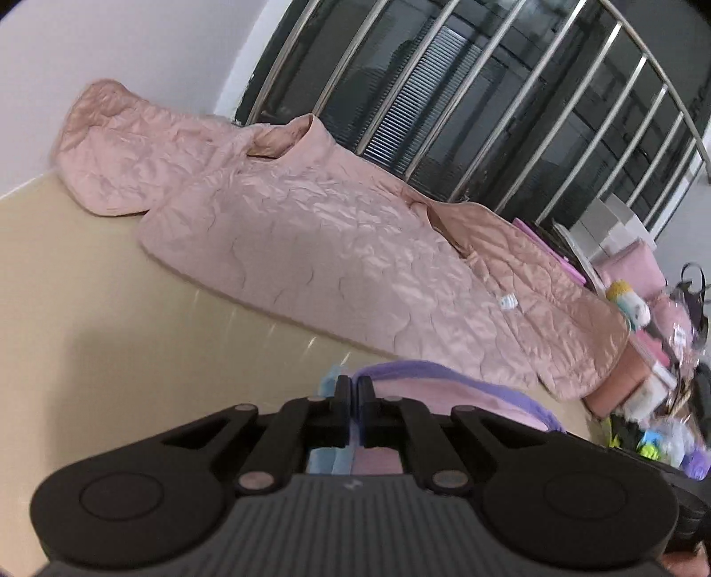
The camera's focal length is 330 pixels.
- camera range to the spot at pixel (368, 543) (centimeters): 4.1
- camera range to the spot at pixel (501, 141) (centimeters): 78.9
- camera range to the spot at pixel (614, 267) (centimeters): 60.9
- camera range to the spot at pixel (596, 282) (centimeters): 60.5
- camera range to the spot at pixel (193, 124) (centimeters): 47.3
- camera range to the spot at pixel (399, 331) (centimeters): 33.9
